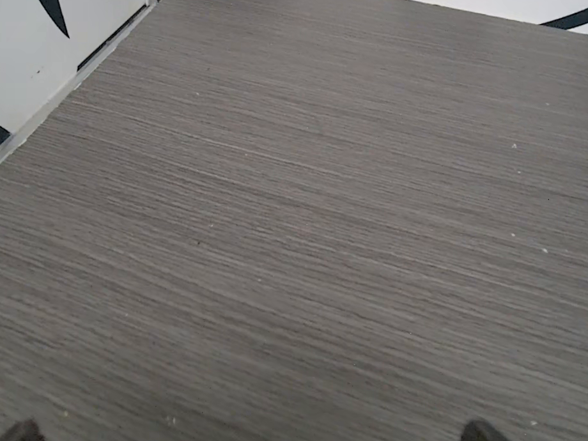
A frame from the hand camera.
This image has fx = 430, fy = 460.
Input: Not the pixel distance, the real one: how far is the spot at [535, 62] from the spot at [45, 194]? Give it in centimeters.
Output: roughly 35.3 cm
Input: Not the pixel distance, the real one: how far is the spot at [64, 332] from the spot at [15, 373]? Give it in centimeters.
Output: roughly 2.2 cm
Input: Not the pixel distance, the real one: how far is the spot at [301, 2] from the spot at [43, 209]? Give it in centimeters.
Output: roughly 27.6 cm
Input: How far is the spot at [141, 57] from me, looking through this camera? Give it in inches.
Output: roughly 11.8 in
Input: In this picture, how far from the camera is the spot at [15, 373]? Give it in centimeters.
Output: roughly 16.0 cm
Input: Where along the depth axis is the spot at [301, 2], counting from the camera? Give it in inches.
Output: roughly 14.7 in
